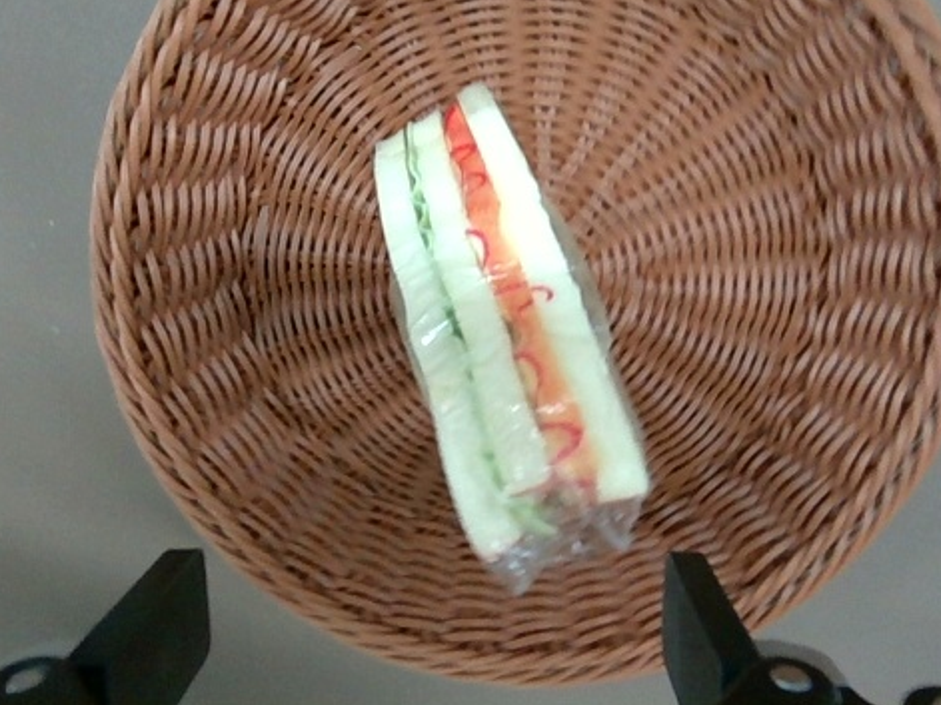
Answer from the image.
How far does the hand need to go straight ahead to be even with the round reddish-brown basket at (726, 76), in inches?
5.1 in
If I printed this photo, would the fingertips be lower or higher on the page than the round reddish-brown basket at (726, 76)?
lower
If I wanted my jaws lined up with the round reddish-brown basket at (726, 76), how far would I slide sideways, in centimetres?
right by 9.3 cm
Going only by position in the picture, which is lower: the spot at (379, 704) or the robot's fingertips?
the spot at (379, 704)
